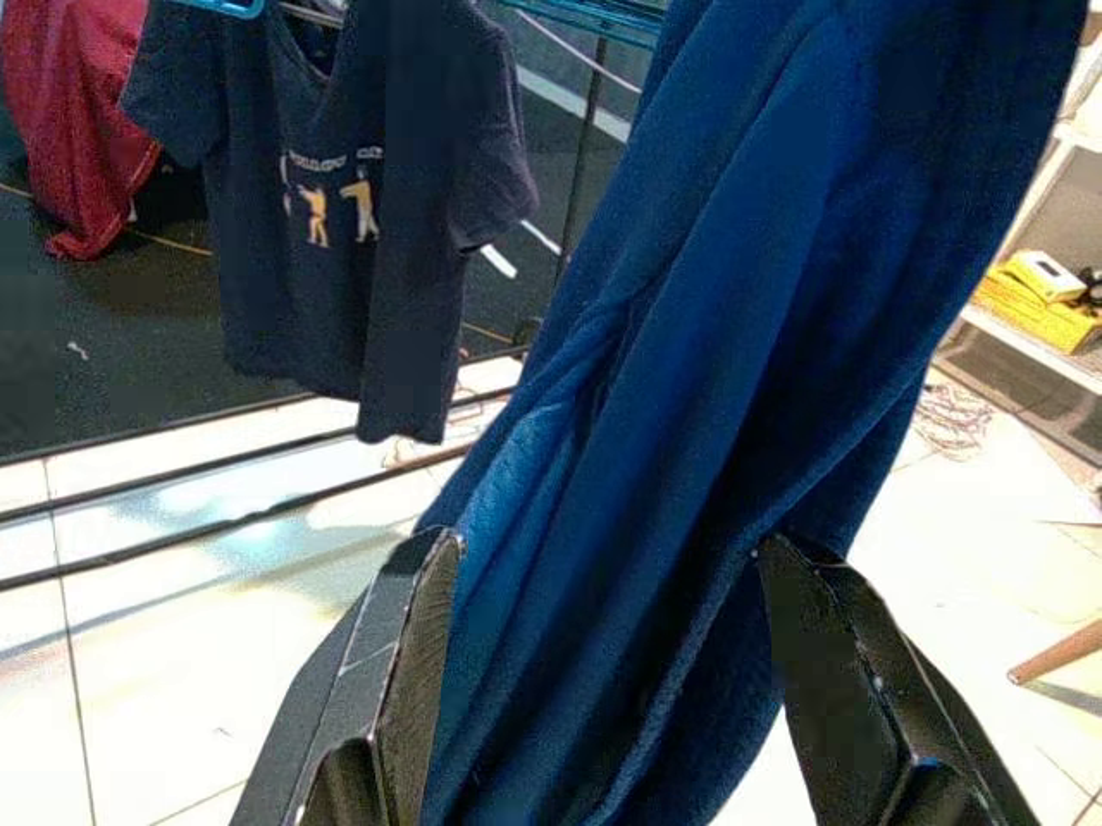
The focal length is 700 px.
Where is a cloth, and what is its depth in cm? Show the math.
Pixel: (341, 245)
Endpoints: (329, 42), (329, 394)
Size in the image = 394 - 42 = 352 px
Actual size ≈ 34.6 cm
Depth = focal length · actual size / size in the image = 700 · 34.6 / 352 = 68.8 cm
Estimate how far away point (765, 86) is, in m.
0.10
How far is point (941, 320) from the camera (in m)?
0.09
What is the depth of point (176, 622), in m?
0.85
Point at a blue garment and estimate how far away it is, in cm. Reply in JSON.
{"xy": [804, 214], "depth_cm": 9.3}
